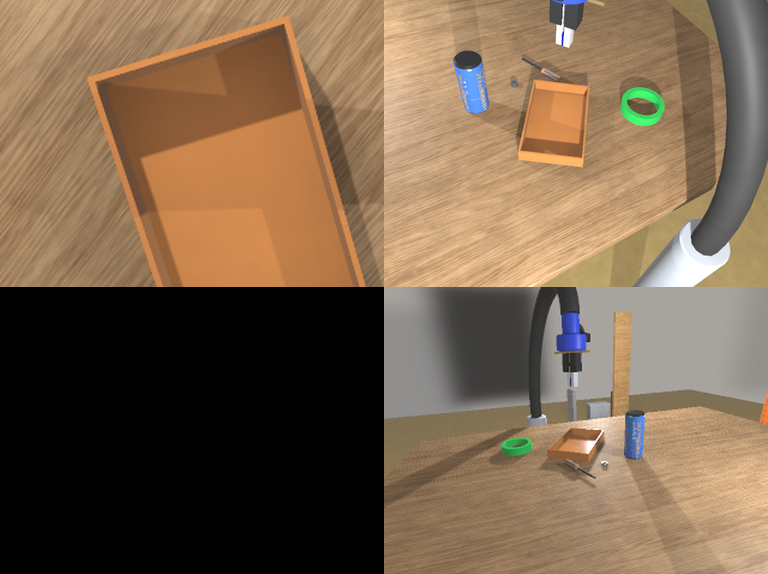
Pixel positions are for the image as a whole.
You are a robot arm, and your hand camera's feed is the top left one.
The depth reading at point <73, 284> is 33.1 cm.
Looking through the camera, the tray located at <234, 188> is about 31.7 cm away.
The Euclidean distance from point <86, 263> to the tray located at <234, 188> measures 11.6 cm.
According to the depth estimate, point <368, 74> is 31.2 cm from the camera.
